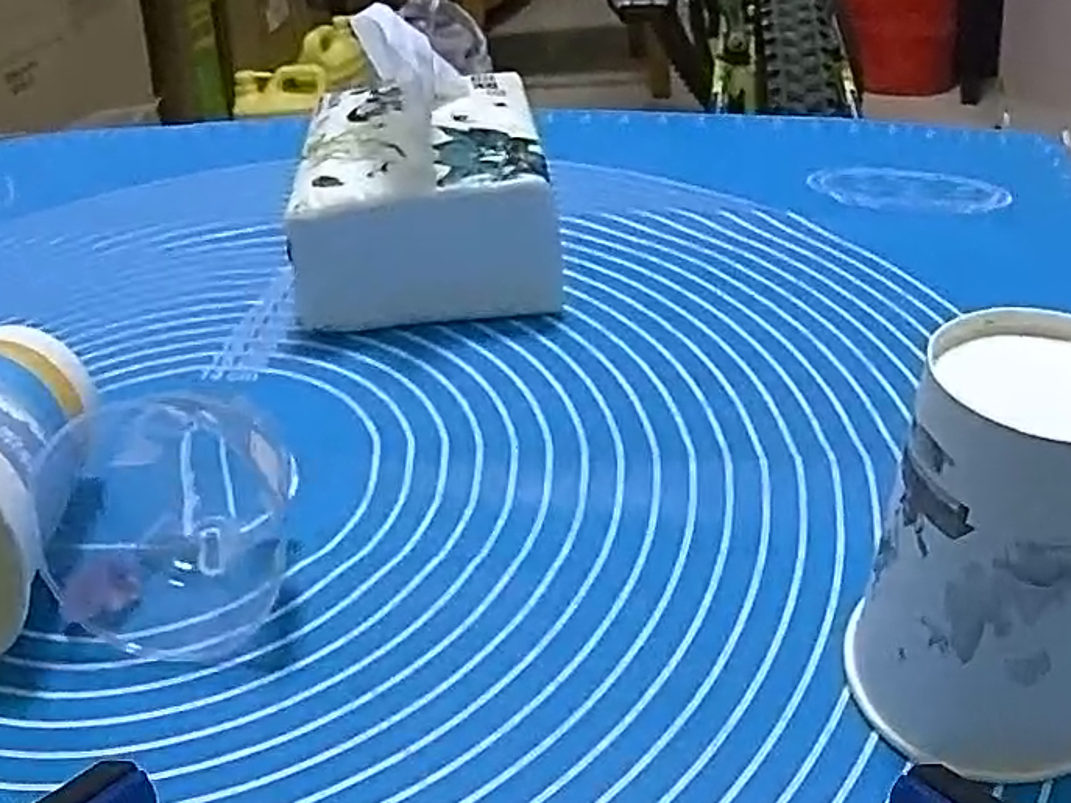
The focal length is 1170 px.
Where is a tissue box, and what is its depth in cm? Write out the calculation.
Position in the image: (417, 215)
Endpoints: (286, 214), (553, 190)
Size in the image = sqrt((553 - 286)^2 + (214 - 190)^2) = 268 px
Real size ≈ 8.6 cm
Depth = focal length * real size / size in the image = 1170 * 8.6 / 268 = 37.5 cm
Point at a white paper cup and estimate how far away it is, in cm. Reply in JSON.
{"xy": [996, 624], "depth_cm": 20.5}
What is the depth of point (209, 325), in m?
0.41
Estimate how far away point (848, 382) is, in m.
0.35
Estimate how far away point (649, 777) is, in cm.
23.1
